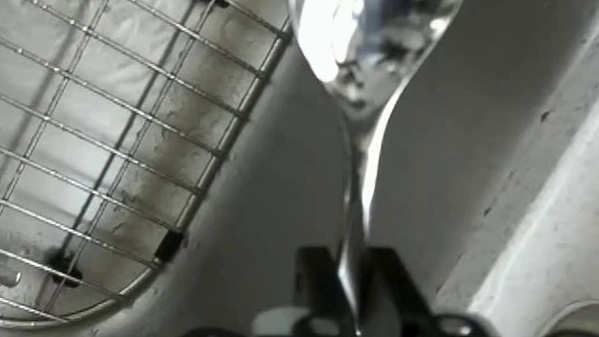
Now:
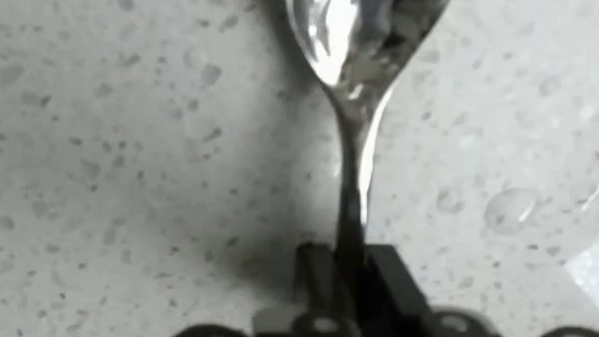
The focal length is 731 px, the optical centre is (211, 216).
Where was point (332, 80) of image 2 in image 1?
moved
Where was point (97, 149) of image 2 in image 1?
out of view
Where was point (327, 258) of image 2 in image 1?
on the gripper
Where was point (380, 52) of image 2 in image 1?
moved
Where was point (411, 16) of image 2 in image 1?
moved
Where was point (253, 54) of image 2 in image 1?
out of view
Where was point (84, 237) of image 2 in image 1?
out of view
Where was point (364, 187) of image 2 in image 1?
moved
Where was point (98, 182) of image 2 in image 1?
out of view
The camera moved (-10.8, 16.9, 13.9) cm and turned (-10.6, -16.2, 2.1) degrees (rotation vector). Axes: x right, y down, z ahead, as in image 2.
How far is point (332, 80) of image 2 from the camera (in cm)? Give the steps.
In image 1: it moved, so can't triangulate
Depth by eye ≈ 14.6 cm
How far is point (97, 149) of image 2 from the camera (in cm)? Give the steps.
In image 1: out of view, so can't triangulate
Depth by eye ≈ 15.9 cm
